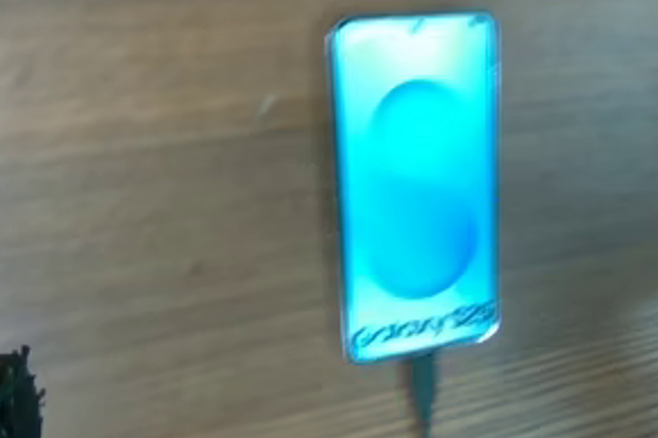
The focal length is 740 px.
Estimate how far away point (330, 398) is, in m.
0.319
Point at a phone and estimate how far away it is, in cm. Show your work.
Position in the image: (411, 60)
Edges: (411, 14), (428, 347)
Apparent size = √((428 - 411)² + (347 - 14)²) = 333 px
Real size ≈ 14.4 cm
Depth = focal length · real size / apparent size = 740 · 14.4 / 333 = 32.0 cm
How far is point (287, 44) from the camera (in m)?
0.284
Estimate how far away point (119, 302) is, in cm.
27.9
